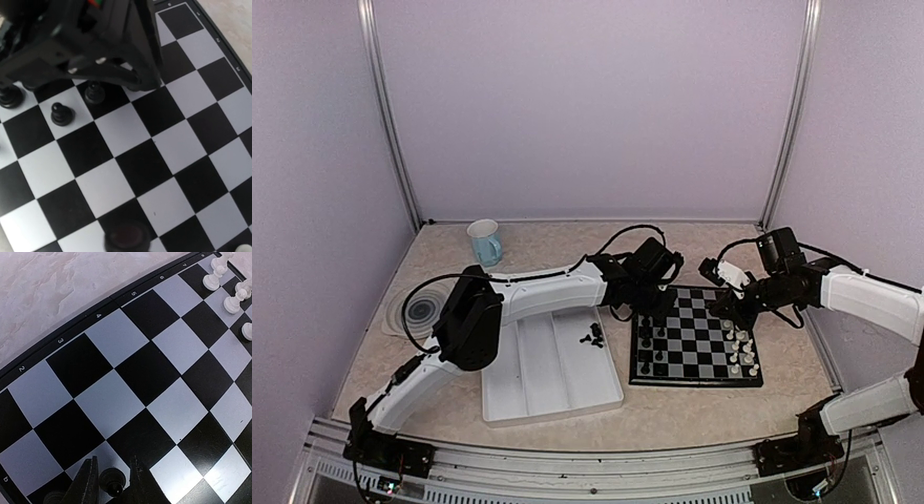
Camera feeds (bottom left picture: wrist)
**Question:** lateral delta fingertips to the black pawn located at x=112, y=481
[millimeters] A rough figure will do. Use a full sentence.
**Answer:** The left/right displacement of the black pawn located at x=112, y=481 relative to the tool tip is 1 mm to the left.

**Question:** Tell me whether the hand should shift up or down, as the wrist camera sees it, to point at the black pawn located at x=112, y=481. Use a full sentence.
**Answer:** To be aimed dead at the black pawn located at x=112, y=481, I should move in my camera view down.

**Question:** What's the range from the camera to the black pawn located at x=112, y=481 (millimeters)? A rough figure will do. Use a full sentence.
**Answer:** Judging by eye, the black pawn located at x=112, y=481 is 100 mm from the camera.

